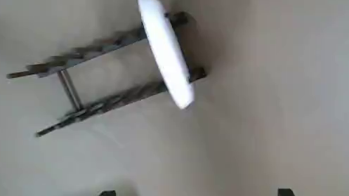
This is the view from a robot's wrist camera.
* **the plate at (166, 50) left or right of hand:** Left
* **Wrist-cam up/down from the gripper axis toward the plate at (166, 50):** Up
